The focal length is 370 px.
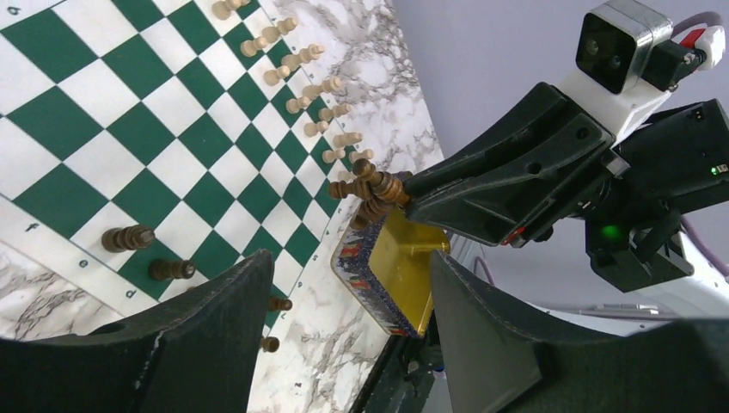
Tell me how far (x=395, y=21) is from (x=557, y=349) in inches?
27.37

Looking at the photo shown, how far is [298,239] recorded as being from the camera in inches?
16.14

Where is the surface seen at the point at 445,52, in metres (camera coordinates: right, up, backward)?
(0.144, 0.293, -0.685)

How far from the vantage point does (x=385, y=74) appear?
0.60 m

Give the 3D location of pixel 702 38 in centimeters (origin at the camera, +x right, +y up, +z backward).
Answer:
(17.9, 9.2, -19.8)

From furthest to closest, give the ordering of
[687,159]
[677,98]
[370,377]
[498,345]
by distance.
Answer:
[677,98], [370,377], [687,159], [498,345]

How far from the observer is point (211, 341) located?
8.8 cm

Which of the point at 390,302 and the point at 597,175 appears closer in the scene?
the point at 597,175

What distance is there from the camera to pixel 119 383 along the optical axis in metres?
0.06

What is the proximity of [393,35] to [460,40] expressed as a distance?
125 millimetres

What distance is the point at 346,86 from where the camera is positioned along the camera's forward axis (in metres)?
0.51

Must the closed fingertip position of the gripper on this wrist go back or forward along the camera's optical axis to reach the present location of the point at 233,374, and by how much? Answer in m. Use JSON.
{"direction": "back", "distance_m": 0.047}

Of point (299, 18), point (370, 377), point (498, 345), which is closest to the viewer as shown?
point (498, 345)

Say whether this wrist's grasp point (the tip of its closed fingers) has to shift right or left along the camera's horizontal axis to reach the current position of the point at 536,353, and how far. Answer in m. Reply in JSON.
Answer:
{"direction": "right", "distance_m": 0.033}

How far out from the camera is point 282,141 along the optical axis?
0.41 meters

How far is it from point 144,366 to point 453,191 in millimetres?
192

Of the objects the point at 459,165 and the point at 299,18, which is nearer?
the point at 459,165

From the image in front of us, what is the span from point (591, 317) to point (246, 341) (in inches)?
32.11

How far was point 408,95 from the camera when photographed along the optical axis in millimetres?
659

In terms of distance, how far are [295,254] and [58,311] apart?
0.681ft

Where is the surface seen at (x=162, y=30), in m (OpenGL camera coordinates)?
(-0.172, 0.151, -0.308)

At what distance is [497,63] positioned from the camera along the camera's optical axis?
2.154ft

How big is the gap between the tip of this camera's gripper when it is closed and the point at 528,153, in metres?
0.14

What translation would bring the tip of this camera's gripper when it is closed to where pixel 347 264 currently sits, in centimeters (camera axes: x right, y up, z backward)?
(-1.7, -4.4, -28.9)

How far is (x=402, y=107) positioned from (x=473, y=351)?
59.1 cm

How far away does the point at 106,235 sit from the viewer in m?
0.26

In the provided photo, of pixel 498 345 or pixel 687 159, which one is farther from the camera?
pixel 687 159
